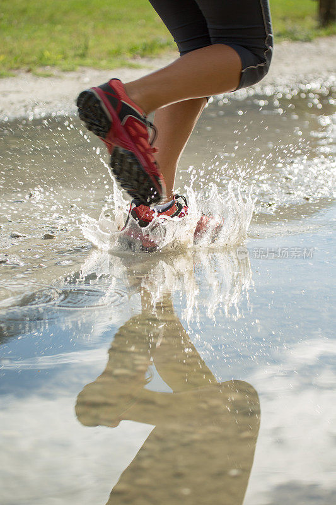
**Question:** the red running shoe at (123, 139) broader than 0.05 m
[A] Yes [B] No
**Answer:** A

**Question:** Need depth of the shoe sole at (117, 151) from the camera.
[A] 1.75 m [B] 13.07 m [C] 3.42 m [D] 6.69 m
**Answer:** A

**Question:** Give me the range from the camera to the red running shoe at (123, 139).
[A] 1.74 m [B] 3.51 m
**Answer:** A

